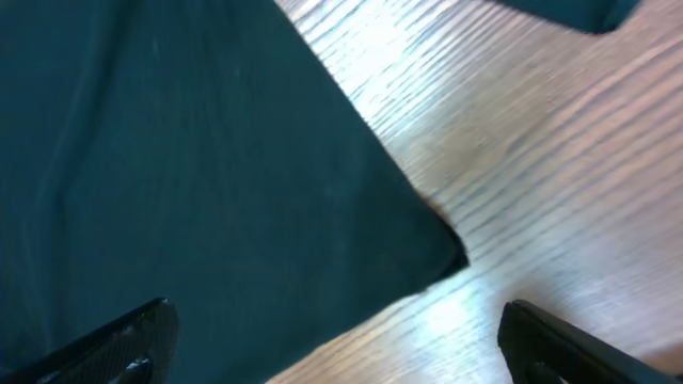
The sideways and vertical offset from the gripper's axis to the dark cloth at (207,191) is 111 millimeters left and 50 millimeters down.
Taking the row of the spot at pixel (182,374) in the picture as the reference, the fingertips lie above it.
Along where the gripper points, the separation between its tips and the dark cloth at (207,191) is 191 millimeters.
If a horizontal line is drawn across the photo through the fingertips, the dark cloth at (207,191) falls above it.
